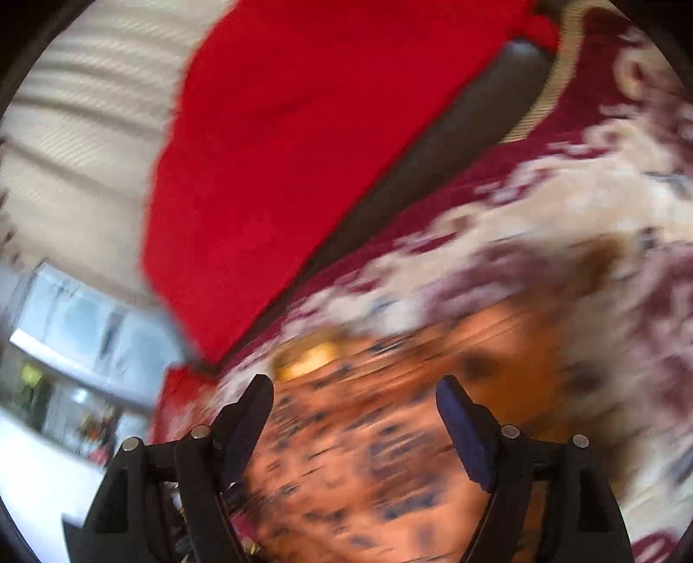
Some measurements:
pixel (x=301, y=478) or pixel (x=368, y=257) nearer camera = Pixel (x=301, y=478)
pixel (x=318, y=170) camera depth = 14.9 in
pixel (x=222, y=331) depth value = 29.8 in
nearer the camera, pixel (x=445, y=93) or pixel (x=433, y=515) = Pixel (x=433, y=515)
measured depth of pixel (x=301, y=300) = 17.9 in
